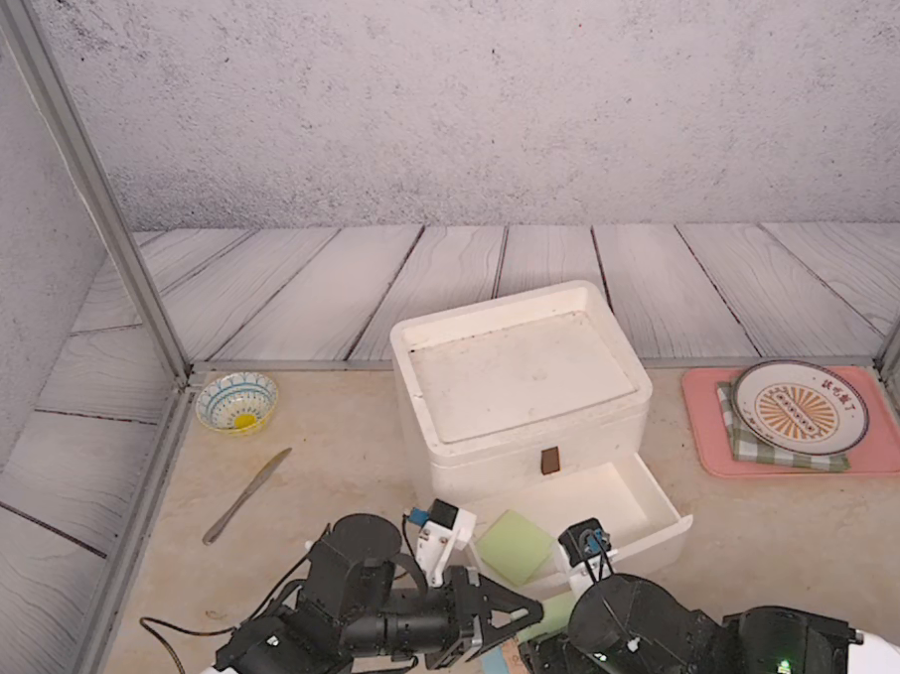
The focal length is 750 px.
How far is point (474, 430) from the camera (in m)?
0.832
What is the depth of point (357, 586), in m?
0.578
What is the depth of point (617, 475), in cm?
98.8
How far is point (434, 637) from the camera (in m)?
0.642
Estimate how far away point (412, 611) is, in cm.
63.7
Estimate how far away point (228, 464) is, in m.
1.119
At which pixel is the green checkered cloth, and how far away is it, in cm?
(745, 447), 110.4 cm
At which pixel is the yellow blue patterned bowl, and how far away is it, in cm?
(234, 403), 117.0 cm
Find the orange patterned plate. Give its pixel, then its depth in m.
(806, 407), 1.160 m
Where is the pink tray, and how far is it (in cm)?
(882, 450), 111.2 cm
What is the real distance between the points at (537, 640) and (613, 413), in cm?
32.4
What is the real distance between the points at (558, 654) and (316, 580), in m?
0.201
